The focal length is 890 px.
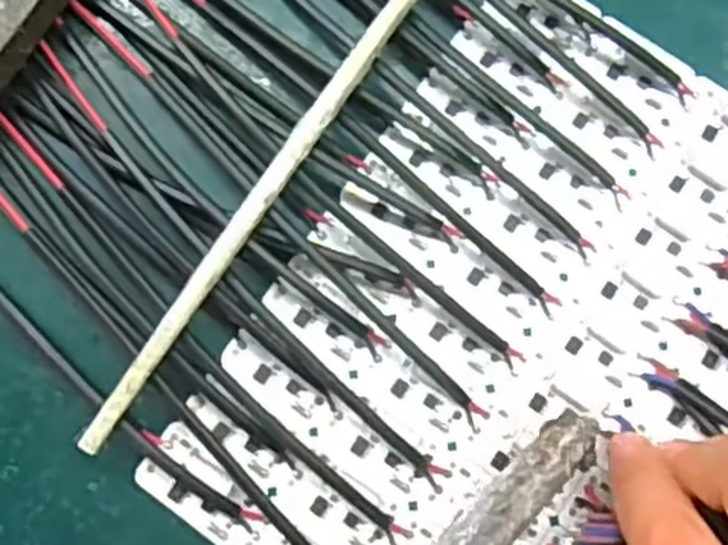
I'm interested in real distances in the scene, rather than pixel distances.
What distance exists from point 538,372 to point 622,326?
0.03 m

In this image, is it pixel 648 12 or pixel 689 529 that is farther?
pixel 648 12

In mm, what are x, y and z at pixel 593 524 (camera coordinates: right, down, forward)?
(60, 65, 241)

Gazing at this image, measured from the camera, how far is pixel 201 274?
251 millimetres

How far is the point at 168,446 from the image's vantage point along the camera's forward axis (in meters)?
0.26

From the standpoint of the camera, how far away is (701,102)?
275mm

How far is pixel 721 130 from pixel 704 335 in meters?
0.06

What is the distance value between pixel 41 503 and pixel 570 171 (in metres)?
0.18

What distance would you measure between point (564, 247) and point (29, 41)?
175mm

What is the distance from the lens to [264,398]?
10.56 inches

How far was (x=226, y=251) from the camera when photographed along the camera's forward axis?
25.2 centimetres

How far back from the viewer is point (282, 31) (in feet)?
0.92

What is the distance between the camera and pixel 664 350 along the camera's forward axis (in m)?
0.27

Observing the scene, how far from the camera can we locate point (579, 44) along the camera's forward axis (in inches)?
10.98

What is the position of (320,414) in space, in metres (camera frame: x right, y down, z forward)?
(-0.012, 0.041, 0.268)

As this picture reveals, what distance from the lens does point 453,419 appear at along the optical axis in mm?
267

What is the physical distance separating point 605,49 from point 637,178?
4.3 cm

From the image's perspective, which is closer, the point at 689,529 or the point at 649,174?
the point at 689,529

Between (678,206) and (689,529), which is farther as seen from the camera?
(678,206)

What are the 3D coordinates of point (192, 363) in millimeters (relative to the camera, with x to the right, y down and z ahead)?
(-48, 25, 258)

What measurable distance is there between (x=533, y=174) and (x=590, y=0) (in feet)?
0.20
